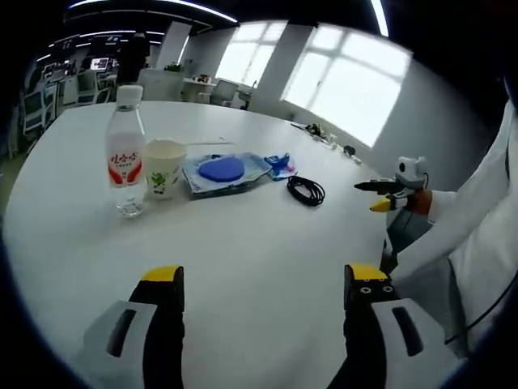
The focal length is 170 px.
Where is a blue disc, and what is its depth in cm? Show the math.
Pixel: (222, 170)
Endpoints: (198, 168), (244, 168)
Size in pixels = 244 - 198 = 46 px
Physical size: about 10.2 cm
Depth = focal length * physical size / size in pixels = 170 * 10.2 / 46 = 37.7 cm
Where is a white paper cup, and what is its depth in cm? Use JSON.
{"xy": [163, 168], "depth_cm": 21.1}
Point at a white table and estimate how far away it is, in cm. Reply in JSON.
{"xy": [268, 242], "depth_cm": 26.8}
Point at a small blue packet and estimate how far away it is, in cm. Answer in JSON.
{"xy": [280, 162], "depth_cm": 50.4}
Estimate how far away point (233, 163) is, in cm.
39.0
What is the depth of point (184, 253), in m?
0.20
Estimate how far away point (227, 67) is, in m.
3.34
